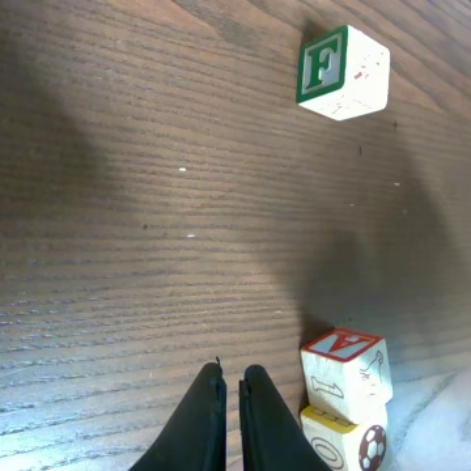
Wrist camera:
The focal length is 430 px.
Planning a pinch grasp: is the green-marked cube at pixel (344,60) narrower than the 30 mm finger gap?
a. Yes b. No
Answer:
b.
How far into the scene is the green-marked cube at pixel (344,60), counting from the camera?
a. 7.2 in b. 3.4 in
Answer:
a.
